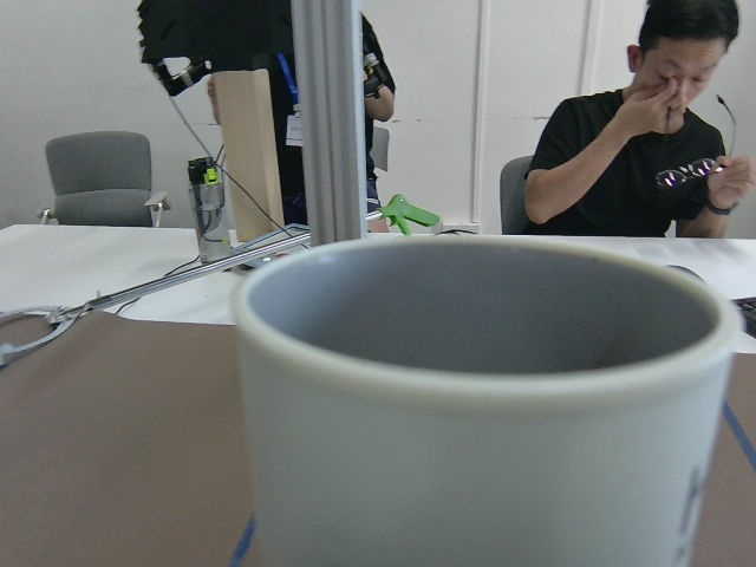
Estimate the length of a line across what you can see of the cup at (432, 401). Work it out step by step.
Physical size ~ 9.9 cm
Edges: (245, 401), (721, 401)
Apparent size = 721 - 245 = 476 px
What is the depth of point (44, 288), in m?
1.112
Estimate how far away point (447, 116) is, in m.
2.357
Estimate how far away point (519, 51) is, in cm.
221.6
